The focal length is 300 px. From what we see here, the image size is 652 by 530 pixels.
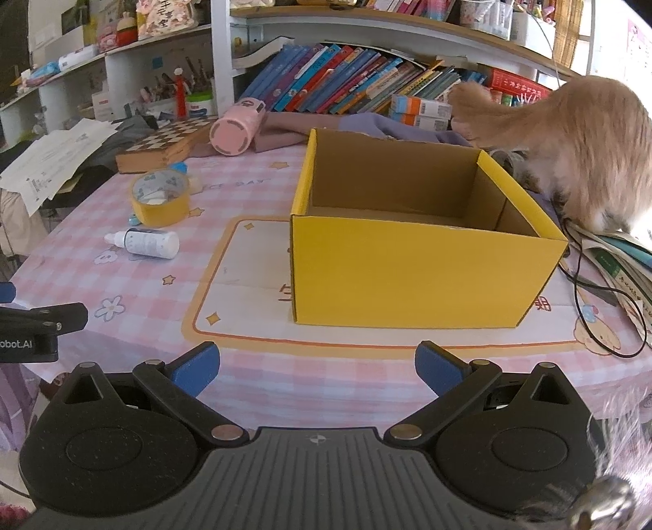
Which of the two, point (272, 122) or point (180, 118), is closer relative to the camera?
point (272, 122)

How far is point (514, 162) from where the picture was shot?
0.485m

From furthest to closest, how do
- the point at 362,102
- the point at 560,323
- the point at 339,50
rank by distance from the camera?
the point at 362,102 > the point at 339,50 > the point at 560,323

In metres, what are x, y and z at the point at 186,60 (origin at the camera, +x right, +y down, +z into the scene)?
(-0.445, -0.730, 0.790)

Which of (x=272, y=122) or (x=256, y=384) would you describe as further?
(x=272, y=122)

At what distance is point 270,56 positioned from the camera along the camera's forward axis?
61.9 centimetres

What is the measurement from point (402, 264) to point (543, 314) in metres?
0.227

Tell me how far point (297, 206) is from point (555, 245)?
0.735ft

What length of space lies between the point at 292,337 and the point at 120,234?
268 mm

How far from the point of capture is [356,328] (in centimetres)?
28.3

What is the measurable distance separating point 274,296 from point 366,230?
0.449 feet

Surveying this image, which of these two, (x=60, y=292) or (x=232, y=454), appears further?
(x=60, y=292)

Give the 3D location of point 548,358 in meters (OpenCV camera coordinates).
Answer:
(0.252, 0.092, 0.250)

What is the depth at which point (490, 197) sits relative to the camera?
34.4 cm

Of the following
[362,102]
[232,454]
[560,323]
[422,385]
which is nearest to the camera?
[232,454]

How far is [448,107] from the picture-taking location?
2.026 ft

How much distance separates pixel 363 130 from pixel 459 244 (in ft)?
1.575

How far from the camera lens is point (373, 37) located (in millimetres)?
699

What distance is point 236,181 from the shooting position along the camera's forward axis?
500 mm

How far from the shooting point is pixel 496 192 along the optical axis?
12.86 inches

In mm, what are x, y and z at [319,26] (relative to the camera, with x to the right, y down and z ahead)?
(12, -740, 696)

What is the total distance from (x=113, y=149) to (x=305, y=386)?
675 mm

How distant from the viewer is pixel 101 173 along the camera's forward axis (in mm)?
541
